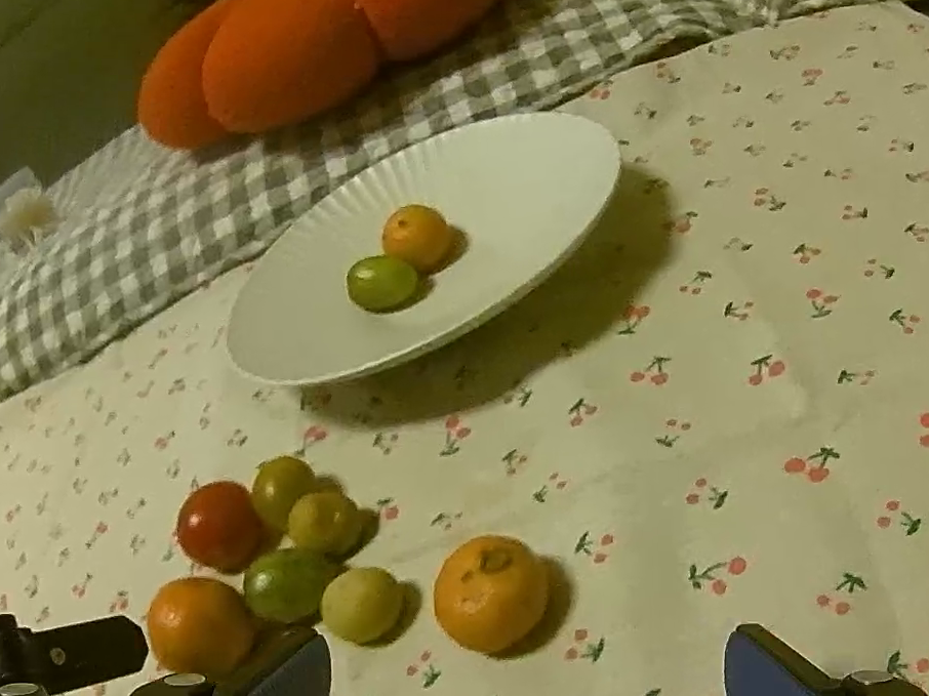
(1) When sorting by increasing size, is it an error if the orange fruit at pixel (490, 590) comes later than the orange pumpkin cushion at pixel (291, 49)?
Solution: yes
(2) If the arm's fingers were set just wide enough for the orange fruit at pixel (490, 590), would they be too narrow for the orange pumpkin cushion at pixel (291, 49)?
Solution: yes
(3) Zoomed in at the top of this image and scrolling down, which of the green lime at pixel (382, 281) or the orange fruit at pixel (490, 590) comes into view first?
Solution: the green lime
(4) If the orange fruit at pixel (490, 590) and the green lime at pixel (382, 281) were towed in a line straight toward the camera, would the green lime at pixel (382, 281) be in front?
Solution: no
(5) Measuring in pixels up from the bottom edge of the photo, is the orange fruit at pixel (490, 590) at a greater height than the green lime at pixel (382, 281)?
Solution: no
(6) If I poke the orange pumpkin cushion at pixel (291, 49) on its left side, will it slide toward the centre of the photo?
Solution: yes
